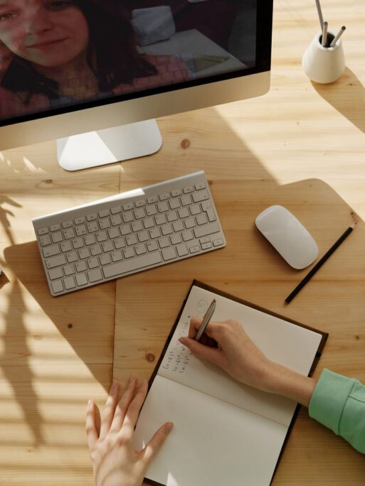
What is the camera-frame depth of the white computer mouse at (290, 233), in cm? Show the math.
Opposite edges: (264, 209), (312, 264)
Physical size across the view ≈ 11.5 cm
Apparent size = √((312 - 264)² + (264 - 209)²) = 73 px
Focal length ≈ 550 px
Depth = focal length × physical size / apparent size = 550 × 11.5 / 73 = 86.6 cm
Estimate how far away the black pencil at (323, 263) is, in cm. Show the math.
Opposite edges: (355, 224), (285, 304)
Physical size across the view ≈ 17.0 cm
Apparent size = √((355 - 285)² + (304 - 224)²) = 106 px
Depth = focal length × physical size / apparent size = 550 × 17.0 / 106 = 88.2 cm
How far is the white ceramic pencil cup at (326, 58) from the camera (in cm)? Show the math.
Opposite edges: (330, 31), (330, 83)
Physical size across the view ≈ 9.1 cm
Apparent size = 83 - 31 = 52 px
Depth = focal length × physical size / apparent size = 550 × 9.1 / 52 = 96.2 cm
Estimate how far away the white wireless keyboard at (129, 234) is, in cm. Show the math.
Opposite edges: (41, 259), (215, 207)
Physical size across the view ≈ 29.0 cm
Apparent size = √((215 - 41)² + (259 - 207)²) = 182 px
Depth = focal length × physical size / apparent size = 550 × 29.0 / 182 = 87.6 cm
